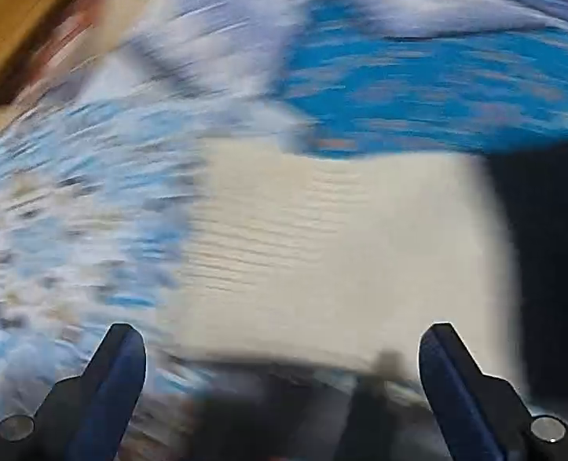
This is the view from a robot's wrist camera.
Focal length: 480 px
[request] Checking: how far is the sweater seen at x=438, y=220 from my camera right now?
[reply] ~17.5 centimeters
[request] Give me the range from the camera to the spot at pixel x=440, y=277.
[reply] ~16.4 centimeters
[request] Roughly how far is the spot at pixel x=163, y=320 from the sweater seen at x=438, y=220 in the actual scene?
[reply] ~10.5 centimeters
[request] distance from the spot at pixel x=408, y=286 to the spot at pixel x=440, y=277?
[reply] ~1.2 centimeters
